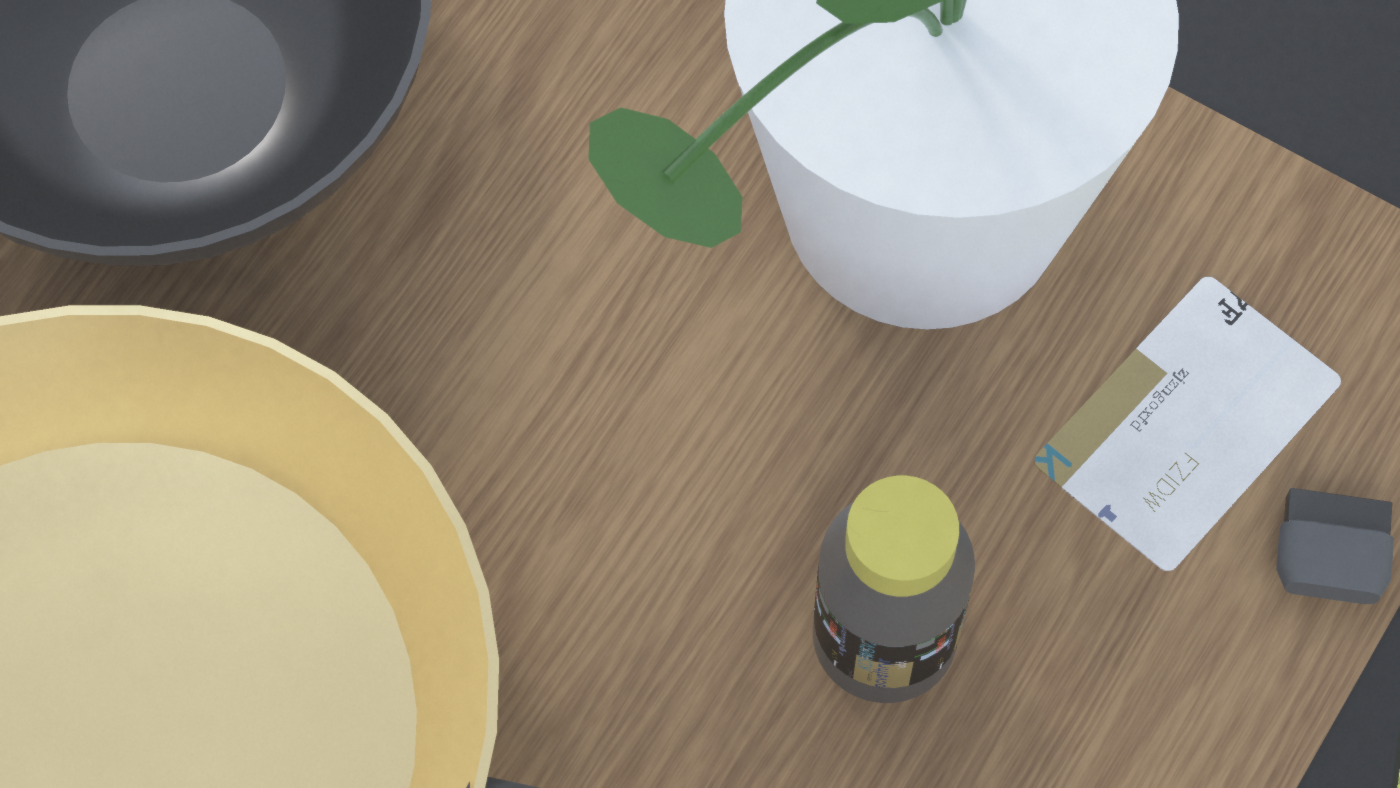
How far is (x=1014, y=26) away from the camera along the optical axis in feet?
2.58

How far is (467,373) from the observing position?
0.87 m

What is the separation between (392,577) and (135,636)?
7.8 centimetres

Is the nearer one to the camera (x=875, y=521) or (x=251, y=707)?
(x=875, y=521)

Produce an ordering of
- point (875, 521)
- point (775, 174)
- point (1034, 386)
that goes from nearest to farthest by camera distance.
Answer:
point (875, 521), point (775, 174), point (1034, 386)

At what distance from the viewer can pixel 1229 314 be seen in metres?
0.88

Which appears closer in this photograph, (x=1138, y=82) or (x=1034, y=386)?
(x=1138, y=82)

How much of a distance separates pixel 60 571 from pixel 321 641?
82mm

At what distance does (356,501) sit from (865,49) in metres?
0.20

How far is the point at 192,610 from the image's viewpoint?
32.94 inches

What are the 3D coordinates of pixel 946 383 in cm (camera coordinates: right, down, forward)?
(7.6, -0.3, 86.9)

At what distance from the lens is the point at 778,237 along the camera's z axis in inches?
34.99

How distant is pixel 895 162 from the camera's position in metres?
0.77

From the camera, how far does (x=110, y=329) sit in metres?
0.83

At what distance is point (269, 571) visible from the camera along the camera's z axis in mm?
841

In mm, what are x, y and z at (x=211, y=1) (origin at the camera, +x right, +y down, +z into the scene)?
(-159, -128, 919)

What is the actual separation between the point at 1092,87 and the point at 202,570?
0.977 ft
